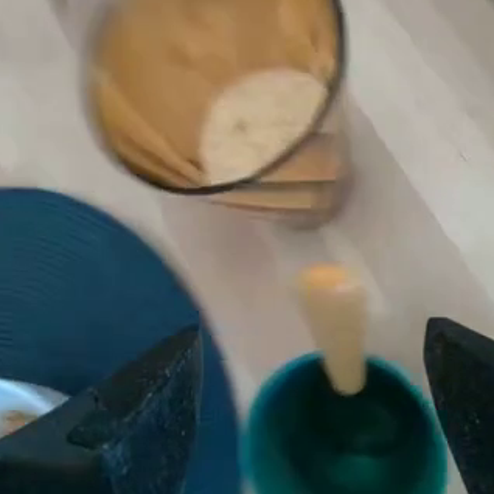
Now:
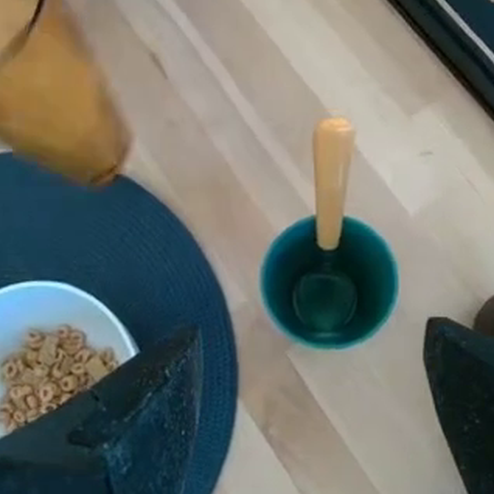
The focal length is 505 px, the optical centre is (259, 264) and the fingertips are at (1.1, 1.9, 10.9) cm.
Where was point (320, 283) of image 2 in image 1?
[344, 408]
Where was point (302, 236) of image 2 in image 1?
[308, 378]
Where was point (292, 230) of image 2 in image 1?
[294, 369]
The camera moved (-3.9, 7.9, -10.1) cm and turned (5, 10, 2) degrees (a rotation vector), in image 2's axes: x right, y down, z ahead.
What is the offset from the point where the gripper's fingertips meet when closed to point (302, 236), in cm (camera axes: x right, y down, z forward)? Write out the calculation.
Same point in image 1: (308, 378)
Lens distortion: small
Corrected for the turn = (308, 378) rotated by (-5, -10, -2) degrees = (225, 425)
Parallax in y = 425 - 236 = 189 px
Pixels from centre = 425 - 264 = 161 px
Depth = (focal length · move down - pixels from centre · move ahead) / parallax = (505 · 7.9 - 161 · (-10.1)) / 189 = (3989.5 - (-1626.1)) / 189 = 5615.6 / 189 = 29.7 cm
Right of the camera = (x - centre x) · depth / focal length = (302 - 259) · 29.7 / 505 = 2.5 cm
Down from the camera = (y - centre y) · depth / focal length = (236 - 264) · 29.7 / 505 = -1.6 cm
From the fingertips = (right, down, depth) - fingertips = (2.5, -1.6, 29.7) - (1.1, 1.9, 10.9) = (1.4, -3.5, 18.8) cm
Is that point where the fingertips would close? no
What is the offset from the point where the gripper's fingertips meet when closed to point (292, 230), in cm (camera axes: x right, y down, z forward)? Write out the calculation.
Same point in image 1: (294, 369)
Lens distortion: small
Corrected for the turn = (294, 369) rotated by (-5, -10, -2) degrees = (210, 417)
Parallax in y = 417 - 230 = 187 px
Pixels from centre = 417 - 264 = 153 px
Depth = (focal length · move down - pixels from centre · move ahead) / parallax = (505 · 7.9 - 153 · (-10.1)) / 187 = (3989.5 - (-1545.3)) / 187 = 5534.8 / 187 = 29.6 cm
Right of the camera = (x - centre x) · depth / focal length = (292 - 259) · 29.6 / 505 = 1.9 cm
Down from the camera = (y - centre y) · depth / focal length = (230 - 264) · 29.6 / 505 = -2.0 cm
From the fingertips = (right, down, depth) - fingertips = (1.9, -2.0, 29.6) - (1.1, 1.9, 10.9) = (0.8, -3.9, 18.7) cm
Is that point where the fingertips would close? no
